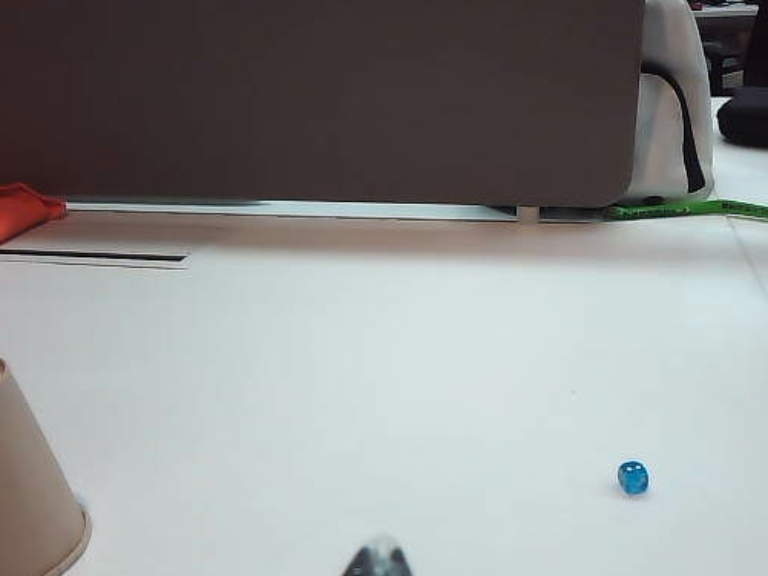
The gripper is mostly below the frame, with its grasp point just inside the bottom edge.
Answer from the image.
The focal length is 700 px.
Q: how far are the fingertips from the cup at [0, 487] in cm? Number only. -> 27.2
how far r the fingers from the blue die at [633, 478]
[cm] Number only. -> 27.9
